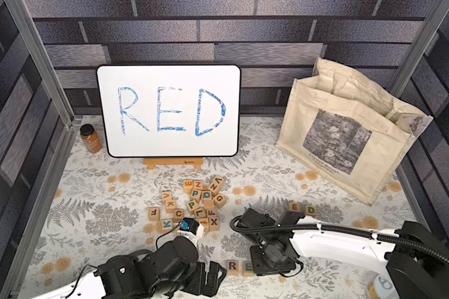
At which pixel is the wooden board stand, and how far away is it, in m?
(197, 163), 1.058 m
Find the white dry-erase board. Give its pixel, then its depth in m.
(151, 110), 0.984 m
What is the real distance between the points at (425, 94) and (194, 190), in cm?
78.4
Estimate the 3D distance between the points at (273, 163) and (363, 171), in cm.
28.6
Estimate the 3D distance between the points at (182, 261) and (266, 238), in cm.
18.1
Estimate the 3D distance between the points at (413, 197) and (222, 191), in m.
0.635
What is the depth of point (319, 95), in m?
0.902
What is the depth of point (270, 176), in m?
1.065
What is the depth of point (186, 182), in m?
1.018
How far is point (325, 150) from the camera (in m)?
0.986
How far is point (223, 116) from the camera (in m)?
0.996
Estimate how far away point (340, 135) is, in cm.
94.7
